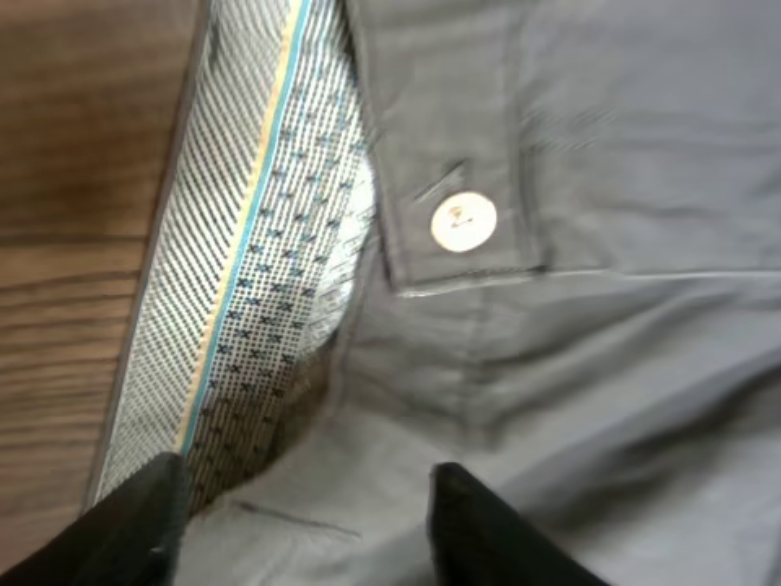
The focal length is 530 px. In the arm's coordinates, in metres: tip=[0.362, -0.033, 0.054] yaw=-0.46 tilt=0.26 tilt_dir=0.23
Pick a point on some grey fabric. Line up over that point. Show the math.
Grey fabric: pixel (591, 357)
Spot straight below the gripper: (265, 344)
Gap right in the picture: about 0.115 m
Gap up in the picture: about -0.013 m
Picture right, in the arm's axes = (cos(yaw), sin(yaw)) = (cos(-0.46), sin(-0.46)) = (0.896, -0.444)
Picture up, in the arm's axes = (-sin(yaw), cos(yaw)) = (0.444, 0.896)
Move = gap right * picture right + gap up * picture up = 0.115 * (0.896, -0.444) + (-0.013) * (0.444, 0.896) = (0.097, -0.063) m
Target = tip + move = (0.362, -0.033) + (0.097, -0.063) = (0.459, -0.096) m
Distance to move = sqrt(0.097^2 + (-0.063)^2) = 0.116 m
Lined up already (within 0.02 m)? 0.116 >= 0.02, so no
